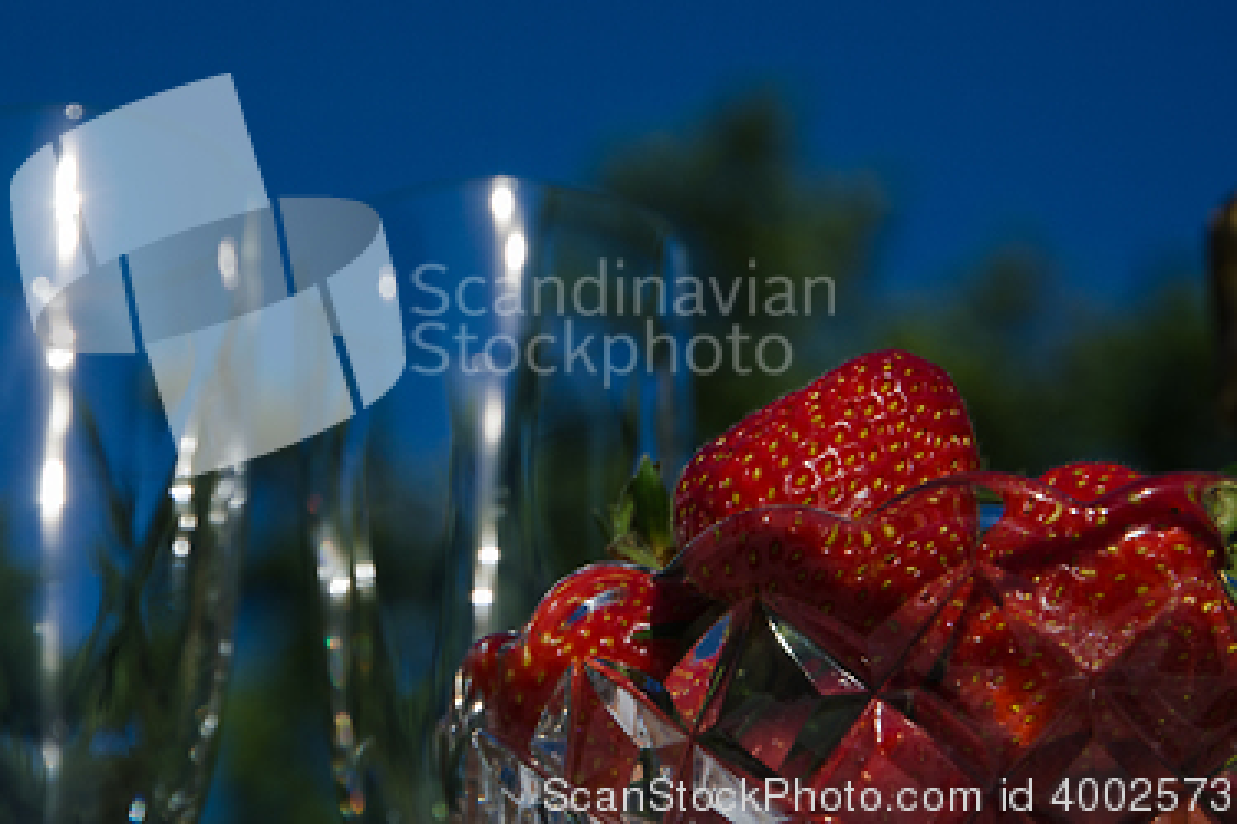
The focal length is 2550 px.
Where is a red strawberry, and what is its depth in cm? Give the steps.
Position in the image: (832, 446)
Edges: (677, 496), (961, 403)
Apparent span = √((961 − 677)² + (496 − 403)²) = 299 px
Physical span ≈ 3.6 cm
Distance from the camera = focal length × physical span / apparent span = 2550 × 3.6 / 299 = 30.7 cm
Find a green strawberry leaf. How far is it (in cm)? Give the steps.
Position in the image: (641, 519)
Edges: (638, 565), (644, 459)
Apparent span = √((644 − 638)² + (565 − 459)²) = 106 px
Physical span ≈ 1.4 cm
Distance from the camera = focal length × physical span / apparent span = 2550 × 1.4 / 106 = 33.7 cm
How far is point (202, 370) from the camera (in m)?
0.34
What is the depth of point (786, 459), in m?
0.31
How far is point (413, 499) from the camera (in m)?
0.34
